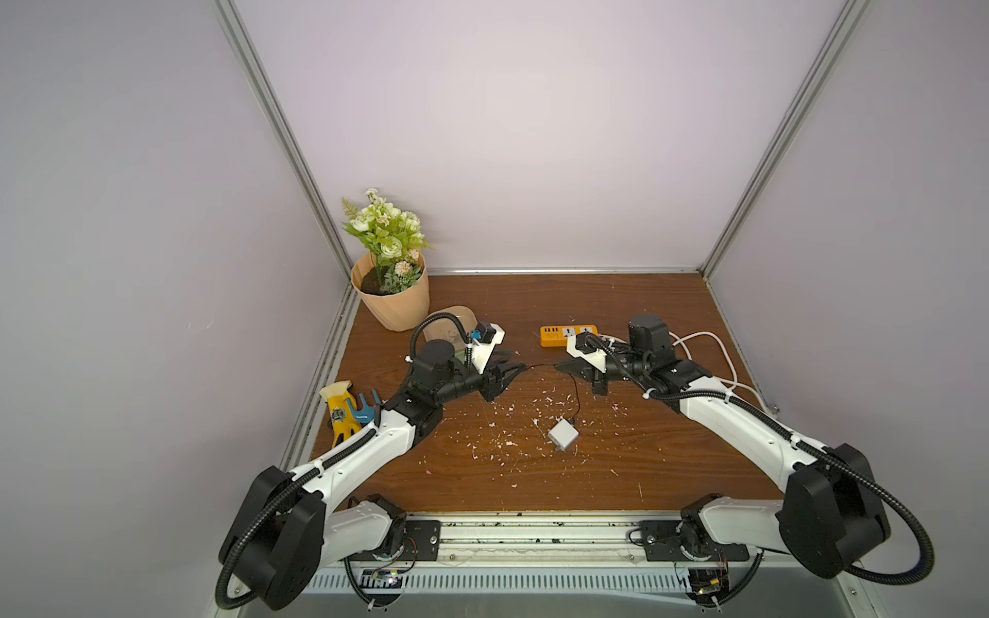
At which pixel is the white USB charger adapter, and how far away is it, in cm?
(563, 434), 86.6 cm
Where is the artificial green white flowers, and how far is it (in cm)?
(395, 239), 92.7 cm
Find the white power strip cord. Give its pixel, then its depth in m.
(678, 342), 1.048 m
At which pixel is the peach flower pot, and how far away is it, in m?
(407, 310), 0.988 m
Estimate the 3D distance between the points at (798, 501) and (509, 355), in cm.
49.6
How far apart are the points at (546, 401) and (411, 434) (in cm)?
44.1
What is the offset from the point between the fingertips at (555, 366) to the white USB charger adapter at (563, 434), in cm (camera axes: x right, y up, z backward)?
3.1, -17.5, -9.6
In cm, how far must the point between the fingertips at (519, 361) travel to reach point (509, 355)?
2.6
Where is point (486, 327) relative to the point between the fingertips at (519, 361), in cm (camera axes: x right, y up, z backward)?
-6.4, 7.7, 10.1
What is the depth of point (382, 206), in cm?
94.0
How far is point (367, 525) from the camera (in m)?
0.59
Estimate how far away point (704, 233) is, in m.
1.12
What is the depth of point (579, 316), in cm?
112.2
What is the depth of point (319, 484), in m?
0.45
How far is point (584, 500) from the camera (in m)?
0.80
